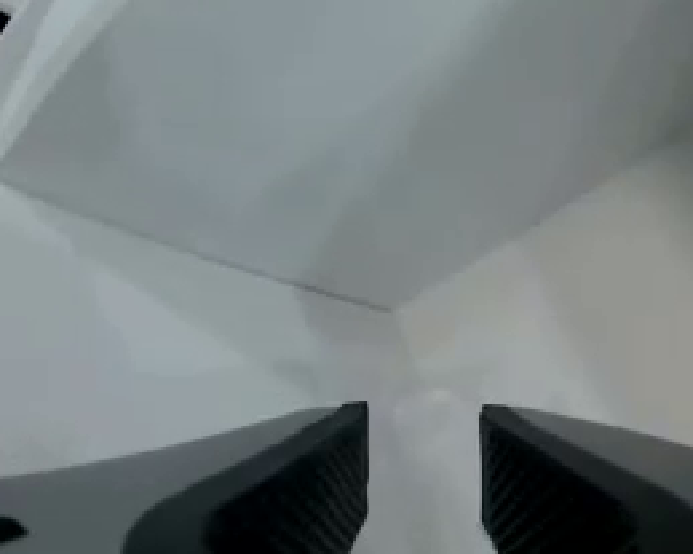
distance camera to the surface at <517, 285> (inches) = 10.4
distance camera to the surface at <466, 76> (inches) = 4.8
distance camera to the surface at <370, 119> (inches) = 5.0
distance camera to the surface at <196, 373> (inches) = 6.2
